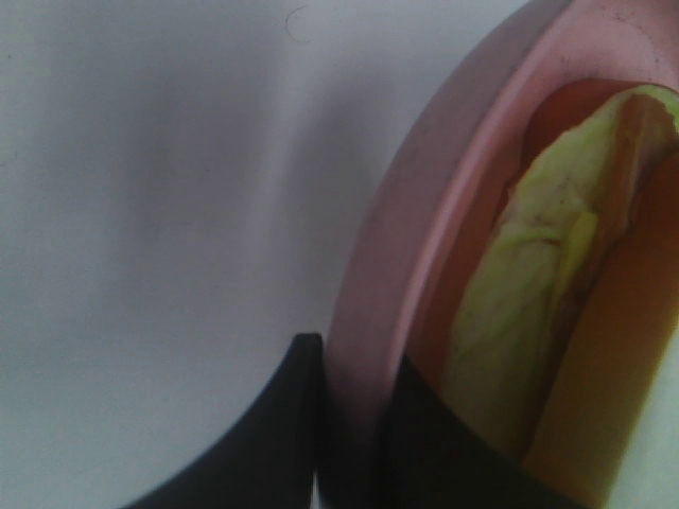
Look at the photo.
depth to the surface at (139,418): 0.192 m.
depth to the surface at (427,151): 0.090 m.
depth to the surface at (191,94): 0.193 m.
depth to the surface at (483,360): 0.122 m.
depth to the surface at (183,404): 0.201 m.
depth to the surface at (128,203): 0.184 m.
